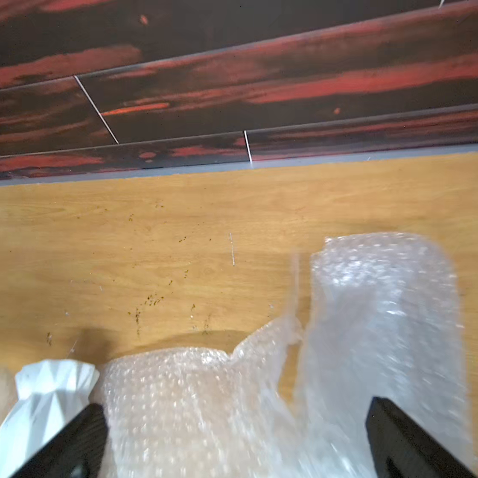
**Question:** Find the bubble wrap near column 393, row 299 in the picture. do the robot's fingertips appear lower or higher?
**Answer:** Lower.

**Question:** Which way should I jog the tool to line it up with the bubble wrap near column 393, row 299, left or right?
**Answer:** Right.

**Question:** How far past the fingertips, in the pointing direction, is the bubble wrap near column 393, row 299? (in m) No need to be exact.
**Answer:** 0.09m.

